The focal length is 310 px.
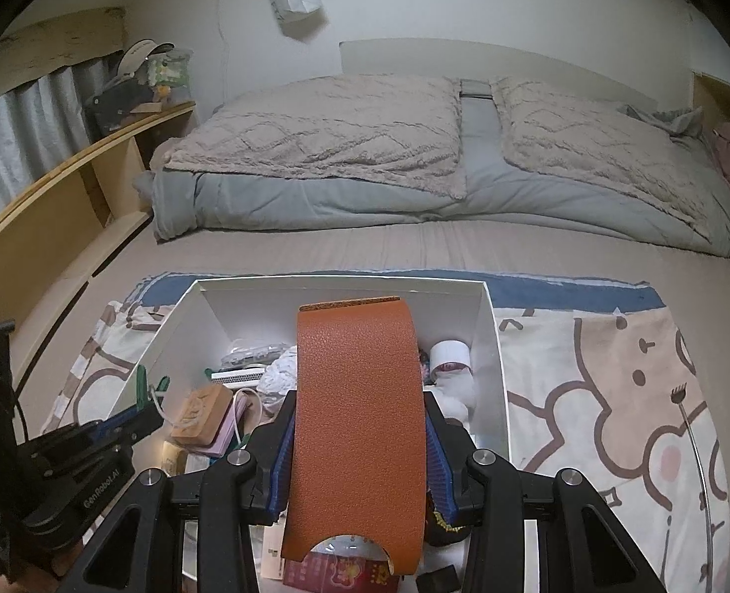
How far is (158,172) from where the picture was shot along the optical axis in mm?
588

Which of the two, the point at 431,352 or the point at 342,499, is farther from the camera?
the point at 431,352

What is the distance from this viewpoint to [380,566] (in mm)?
158

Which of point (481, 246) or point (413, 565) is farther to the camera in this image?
point (481, 246)

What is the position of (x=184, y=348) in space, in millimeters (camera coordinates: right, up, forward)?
(-198, -54, 291)

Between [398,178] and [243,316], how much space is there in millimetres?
417

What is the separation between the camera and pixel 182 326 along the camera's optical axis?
29.0 centimetres

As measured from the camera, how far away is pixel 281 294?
0.305m

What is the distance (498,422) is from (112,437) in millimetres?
252

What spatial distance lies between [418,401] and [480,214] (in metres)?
0.592

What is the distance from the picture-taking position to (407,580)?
6.35 inches

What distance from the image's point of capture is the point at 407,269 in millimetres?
492

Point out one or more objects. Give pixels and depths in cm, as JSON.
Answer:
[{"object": "curved orange leather sleeve", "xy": [358, 417], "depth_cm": 9.3}]

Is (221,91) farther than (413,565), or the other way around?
(221,91)

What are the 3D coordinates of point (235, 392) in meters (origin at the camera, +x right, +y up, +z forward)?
(-0.133, -0.096, 0.282)

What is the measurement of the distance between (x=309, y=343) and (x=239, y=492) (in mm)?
57

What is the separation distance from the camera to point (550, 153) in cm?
53.8

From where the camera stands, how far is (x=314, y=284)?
29.2 cm
